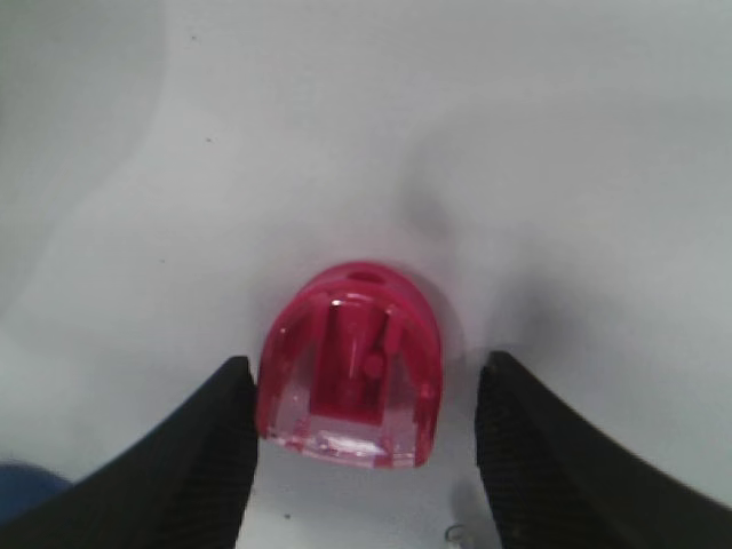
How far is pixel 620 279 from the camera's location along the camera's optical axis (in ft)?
0.381

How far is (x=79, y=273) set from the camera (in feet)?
0.436

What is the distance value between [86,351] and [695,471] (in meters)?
0.142

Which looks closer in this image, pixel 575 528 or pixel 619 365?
pixel 575 528

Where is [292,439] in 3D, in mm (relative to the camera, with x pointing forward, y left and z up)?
(116, 16, -39)

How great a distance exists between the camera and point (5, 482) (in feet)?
0.459

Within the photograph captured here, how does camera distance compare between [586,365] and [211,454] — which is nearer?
[211,454]

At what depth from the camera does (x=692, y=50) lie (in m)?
0.106

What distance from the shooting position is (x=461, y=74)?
4.43 inches

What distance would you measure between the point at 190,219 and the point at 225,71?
33mm

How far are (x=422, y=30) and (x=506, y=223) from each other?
1.67 inches

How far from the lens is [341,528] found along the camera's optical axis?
0.449ft

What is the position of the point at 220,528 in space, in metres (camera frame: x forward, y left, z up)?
(0.093, 0.024, -0.046)

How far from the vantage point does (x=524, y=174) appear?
115mm

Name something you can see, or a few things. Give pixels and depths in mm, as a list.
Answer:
- pink pencil sharpener (347, 364): 111 mm

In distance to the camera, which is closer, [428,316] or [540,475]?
[540,475]

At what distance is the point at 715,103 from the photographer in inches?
4.23
